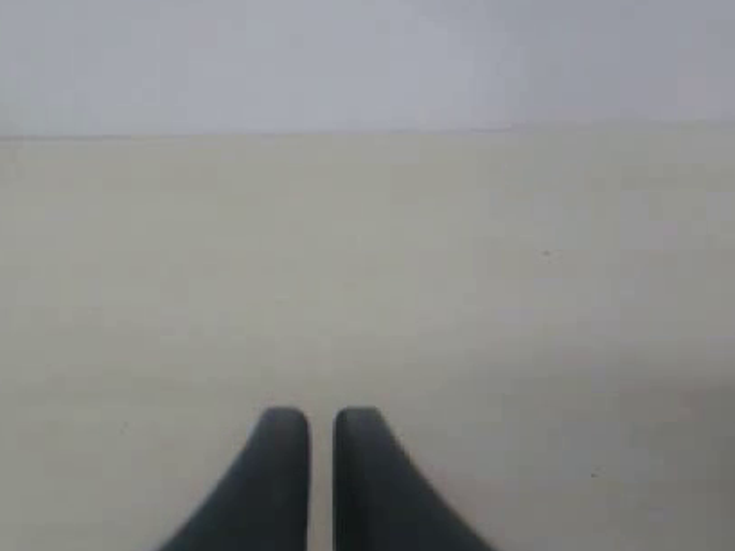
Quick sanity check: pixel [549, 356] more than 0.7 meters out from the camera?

Nope.

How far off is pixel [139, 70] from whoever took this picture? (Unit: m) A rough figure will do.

0.66

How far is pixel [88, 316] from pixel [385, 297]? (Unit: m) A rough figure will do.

0.16

